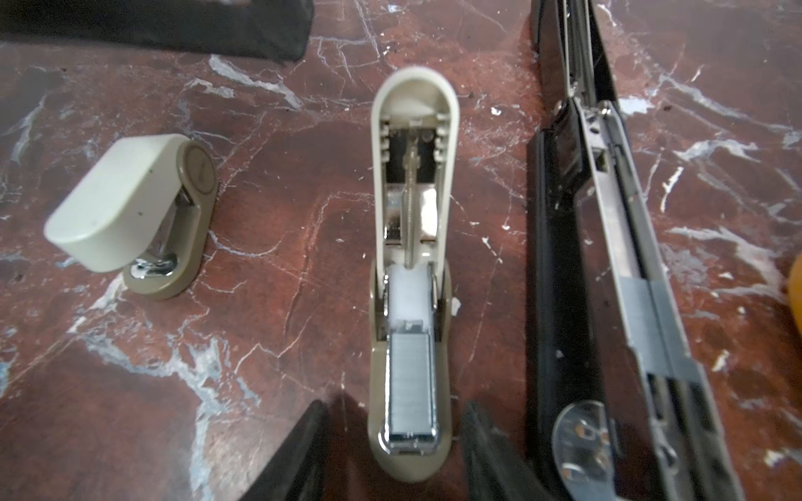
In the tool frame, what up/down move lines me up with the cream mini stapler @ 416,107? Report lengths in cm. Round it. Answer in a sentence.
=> It's 9 cm up in the gripper's frame.
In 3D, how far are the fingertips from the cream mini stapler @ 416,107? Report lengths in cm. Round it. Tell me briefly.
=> About 9 cm straight-line.
